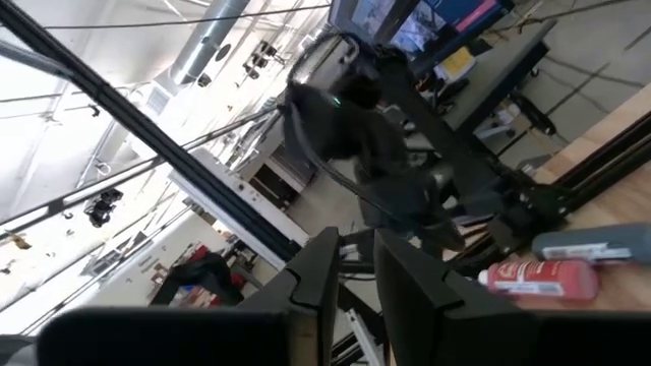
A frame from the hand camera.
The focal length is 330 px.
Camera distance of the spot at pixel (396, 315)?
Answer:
0.3ft
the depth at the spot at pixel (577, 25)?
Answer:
10.5ft
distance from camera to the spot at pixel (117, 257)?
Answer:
15.6ft
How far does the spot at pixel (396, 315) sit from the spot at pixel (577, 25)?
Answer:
14.0ft
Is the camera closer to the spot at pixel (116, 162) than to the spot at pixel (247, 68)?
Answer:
Yes
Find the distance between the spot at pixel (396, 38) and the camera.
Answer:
3.5ft
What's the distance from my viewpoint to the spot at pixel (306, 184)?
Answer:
16.9ft
